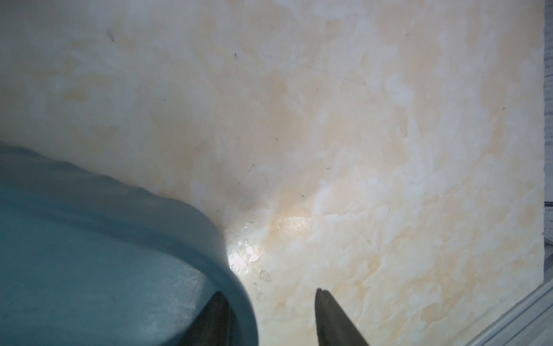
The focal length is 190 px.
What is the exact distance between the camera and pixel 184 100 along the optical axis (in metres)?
0.104

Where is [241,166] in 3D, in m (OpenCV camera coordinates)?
(-0.019, -0.010, 0.119)

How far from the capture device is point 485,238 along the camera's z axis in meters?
0.196

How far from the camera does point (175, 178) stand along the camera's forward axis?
0.111 meters

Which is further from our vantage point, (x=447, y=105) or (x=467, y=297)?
(x=467, y=297)

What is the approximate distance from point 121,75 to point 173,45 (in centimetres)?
2.9

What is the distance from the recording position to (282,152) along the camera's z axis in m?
0.124

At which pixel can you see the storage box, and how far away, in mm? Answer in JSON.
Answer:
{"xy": [89, 255], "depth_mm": 109}

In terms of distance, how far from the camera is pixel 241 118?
4.47 inches

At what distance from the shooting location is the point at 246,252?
132 millimetres

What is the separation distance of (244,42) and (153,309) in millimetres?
157

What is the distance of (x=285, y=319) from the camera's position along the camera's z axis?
15.3 centimetres

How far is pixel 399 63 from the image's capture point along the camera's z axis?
131mm

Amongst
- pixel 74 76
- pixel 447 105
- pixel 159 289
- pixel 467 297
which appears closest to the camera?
pixel 74 76

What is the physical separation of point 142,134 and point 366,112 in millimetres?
139

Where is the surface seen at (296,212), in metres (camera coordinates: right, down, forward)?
(0.017, 0.018, 0.135)

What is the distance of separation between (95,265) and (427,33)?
0.250 metres
